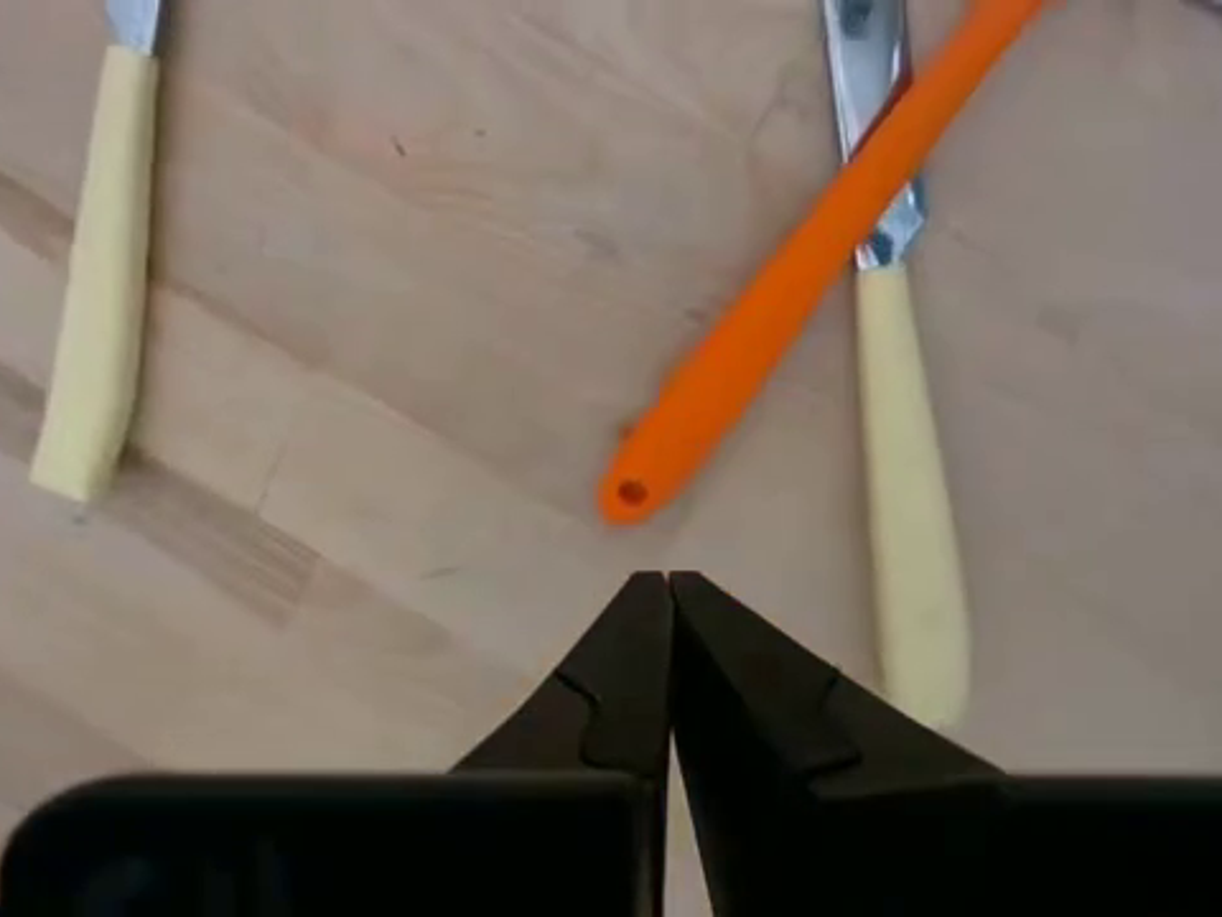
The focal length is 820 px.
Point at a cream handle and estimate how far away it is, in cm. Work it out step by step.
Location: (87, 396)
Opposite edges: (71, 496), (149, 60)
Span in the image = sqrt((149 - 71)^2 + (496 - 60)^2) = 443 px
True span: about 11.4 cm
Distance = focal length * true span / span in the image = 820 * 11.4 / 443 = 21.1 cm
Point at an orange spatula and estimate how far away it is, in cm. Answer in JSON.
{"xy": [711, 390], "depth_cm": 18.9}
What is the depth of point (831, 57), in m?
0.17
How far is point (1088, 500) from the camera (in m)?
0.19
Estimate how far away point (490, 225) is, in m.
0.19
